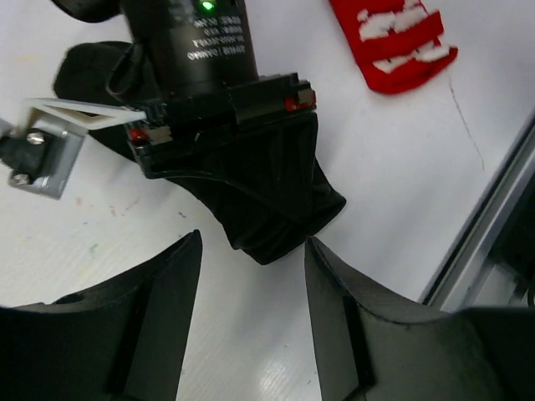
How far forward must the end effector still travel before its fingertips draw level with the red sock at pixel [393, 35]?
21.0 cm

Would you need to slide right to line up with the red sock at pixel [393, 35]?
yes

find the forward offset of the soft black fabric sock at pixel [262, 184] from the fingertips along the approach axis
5.1 cm

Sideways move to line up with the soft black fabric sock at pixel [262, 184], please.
right: 0.3 cm

